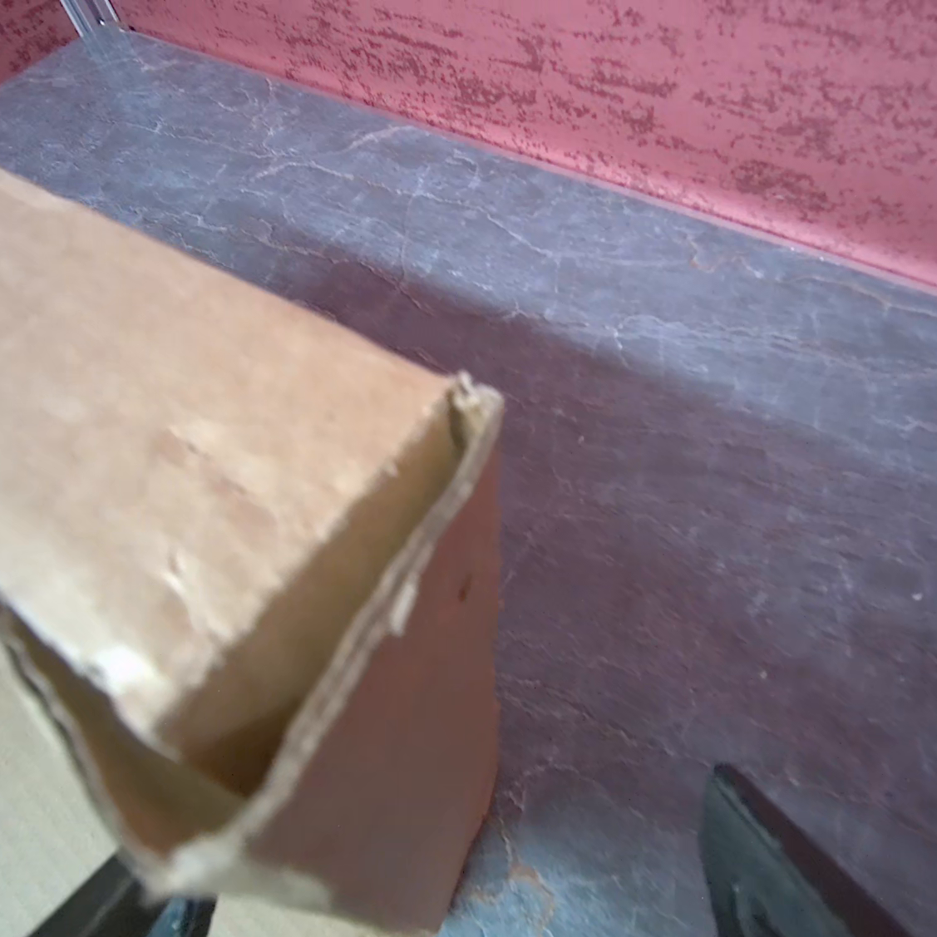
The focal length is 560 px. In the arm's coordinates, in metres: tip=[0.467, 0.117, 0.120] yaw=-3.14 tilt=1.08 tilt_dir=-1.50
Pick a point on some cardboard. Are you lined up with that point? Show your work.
Cardboard: at (207, 486)
Spot straight below the gripper: (494, 848)
Gap right in the image ≈ -0.022 m
Gap up in the image ≈ 0.026 m
Image right, in the arm's axes = (cos(yaw), sin(yaw)) = (cos(-3.14), sin(-3.14)) = (-1.000, -0.002)
Image up, in the arm's axes = (-sin(yaw), cos(yaw)) = (0.002, -1.000)
Move = gap right · image right + gap up · image up = -0.022 · (-1.000, -0.002) + 0.026 · (0.002, -1.000) = (0.022, -0.026) m
Target = tip + move = (0.467, 0.117) + (0.022, -0.026) = (0.489, 0.091) m
Length of the move = √(0.022² + (-0.026)²) = 0.034 m
Lined up (within 0.02 m)? 0.034 ≥ 0.02, so no
